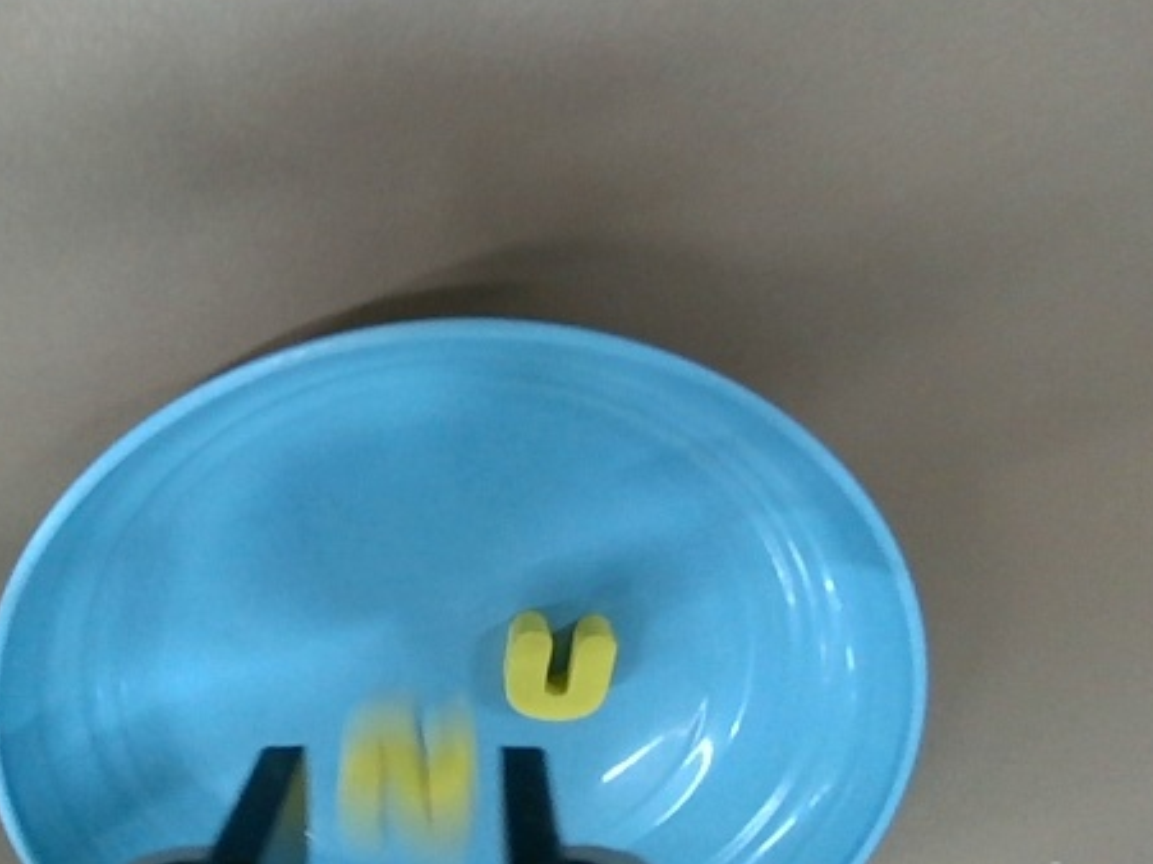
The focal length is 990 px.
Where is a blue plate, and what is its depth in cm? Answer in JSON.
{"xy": [315, 543], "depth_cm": 20.6}
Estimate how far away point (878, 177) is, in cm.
18.7
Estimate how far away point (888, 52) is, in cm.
17.8
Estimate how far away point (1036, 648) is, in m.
0.235
